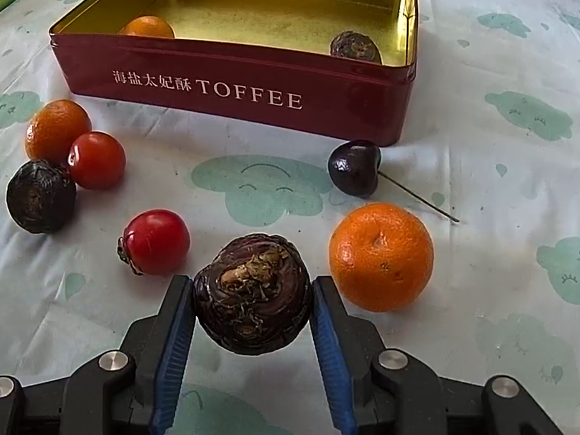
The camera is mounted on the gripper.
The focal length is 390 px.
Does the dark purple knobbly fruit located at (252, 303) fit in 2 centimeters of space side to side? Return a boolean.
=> false
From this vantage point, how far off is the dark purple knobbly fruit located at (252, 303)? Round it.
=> approximately 11 centimeters
